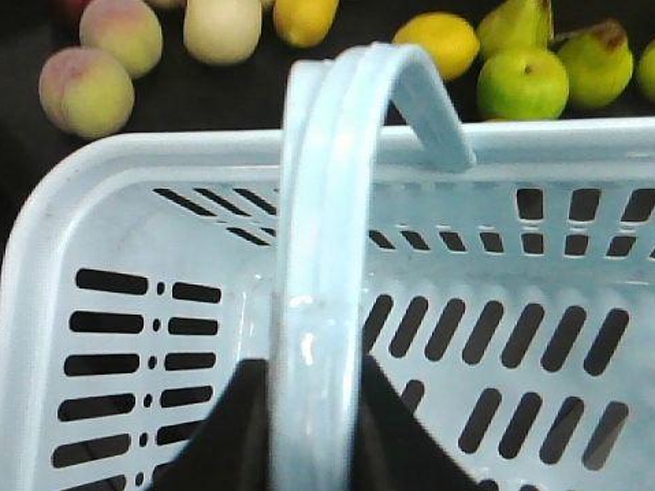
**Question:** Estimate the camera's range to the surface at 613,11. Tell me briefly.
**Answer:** The z-distance from the camera to the surface at 613,11 is 74.8 cm.

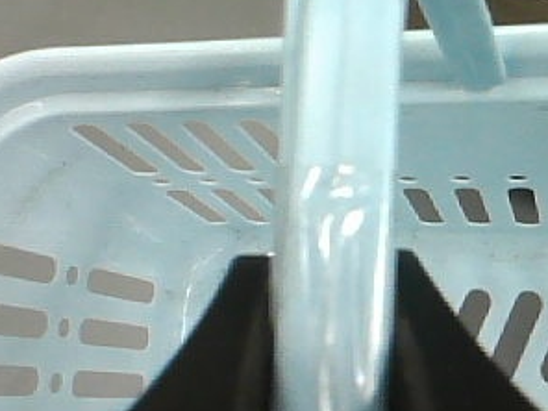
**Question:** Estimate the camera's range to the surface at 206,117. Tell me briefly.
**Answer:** The z-distance from the camera to the surface at 206,117 is 25.5 cm.

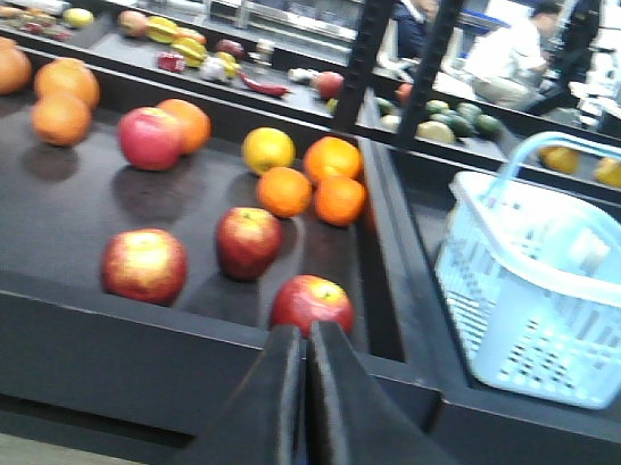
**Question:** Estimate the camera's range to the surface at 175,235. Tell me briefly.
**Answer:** The z-distance from the camera to the surface at 175,235 is 69.0 cm.

